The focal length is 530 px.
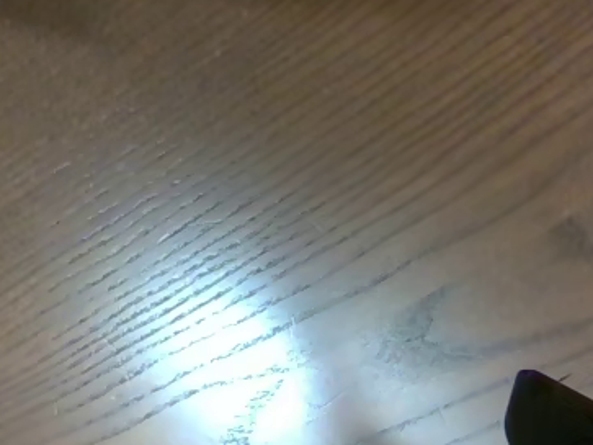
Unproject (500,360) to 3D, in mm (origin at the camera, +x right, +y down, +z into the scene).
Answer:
(86, 59, 235)

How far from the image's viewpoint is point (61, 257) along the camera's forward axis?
193mm

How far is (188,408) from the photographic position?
0.220m

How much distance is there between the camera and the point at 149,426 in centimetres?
22.0

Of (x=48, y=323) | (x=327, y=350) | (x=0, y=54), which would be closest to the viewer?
(x=0, y=54)

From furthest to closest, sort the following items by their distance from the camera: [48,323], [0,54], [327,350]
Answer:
[327,350] → [48,323] → [0,54]

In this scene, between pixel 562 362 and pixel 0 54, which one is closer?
pixel 0 54

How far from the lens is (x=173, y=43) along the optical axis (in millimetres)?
177

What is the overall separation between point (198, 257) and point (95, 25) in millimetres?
90

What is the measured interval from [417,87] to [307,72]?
40 millimetres

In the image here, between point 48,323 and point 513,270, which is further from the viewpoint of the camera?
point 513,270

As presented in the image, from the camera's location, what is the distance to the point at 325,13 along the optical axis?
0.182m

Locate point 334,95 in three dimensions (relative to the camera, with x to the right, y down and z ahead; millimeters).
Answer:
(13, -45, 191)

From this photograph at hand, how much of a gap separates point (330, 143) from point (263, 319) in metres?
0.075

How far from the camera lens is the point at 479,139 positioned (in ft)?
0.668

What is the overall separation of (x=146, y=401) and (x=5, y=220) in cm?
9.3

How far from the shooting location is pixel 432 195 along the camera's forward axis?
0.207 meters

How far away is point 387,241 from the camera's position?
0.690 ft

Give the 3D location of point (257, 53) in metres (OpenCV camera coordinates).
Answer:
(-0.014, -0.058, 0.182)

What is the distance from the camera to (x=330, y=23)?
0.183m

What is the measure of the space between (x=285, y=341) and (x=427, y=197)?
0.080m

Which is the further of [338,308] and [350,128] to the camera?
[338,308]

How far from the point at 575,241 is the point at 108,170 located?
7.24 inches
